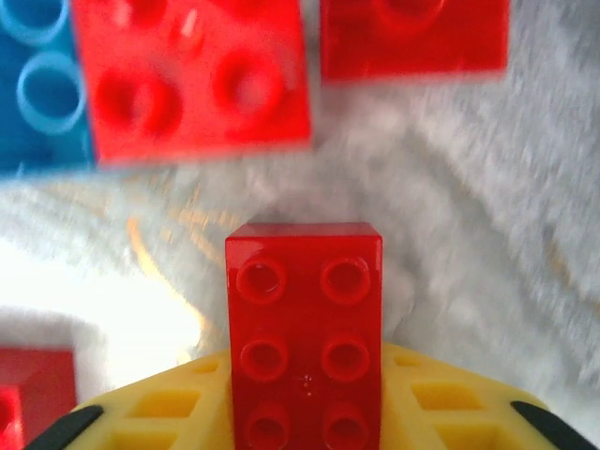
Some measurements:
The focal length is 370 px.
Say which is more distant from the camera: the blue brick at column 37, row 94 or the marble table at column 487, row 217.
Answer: marble table
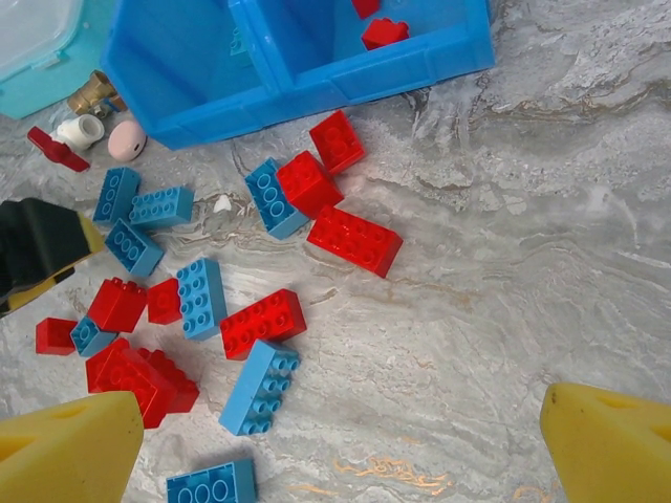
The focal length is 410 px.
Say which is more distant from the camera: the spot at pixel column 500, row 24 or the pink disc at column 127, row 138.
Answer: pink disc at column 127, row 138
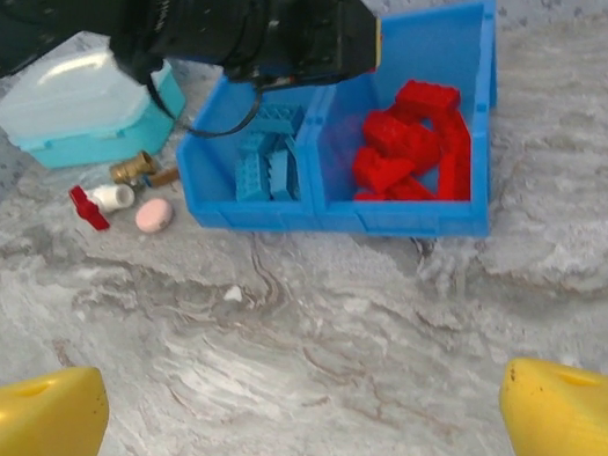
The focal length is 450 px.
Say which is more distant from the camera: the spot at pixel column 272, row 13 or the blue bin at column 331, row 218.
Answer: blue bin at column 331, row 218
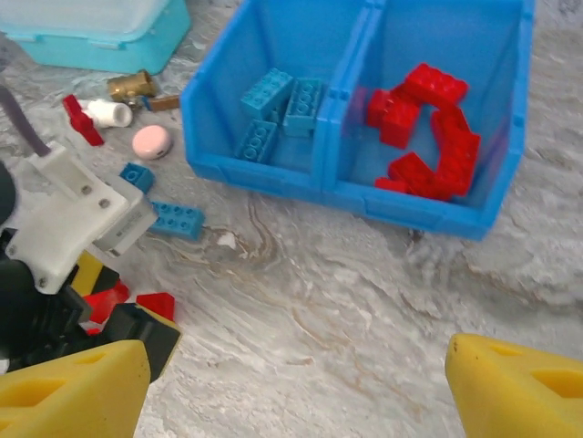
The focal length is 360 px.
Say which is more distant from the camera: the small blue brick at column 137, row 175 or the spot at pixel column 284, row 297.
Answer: small blue brick at column 137, row 175
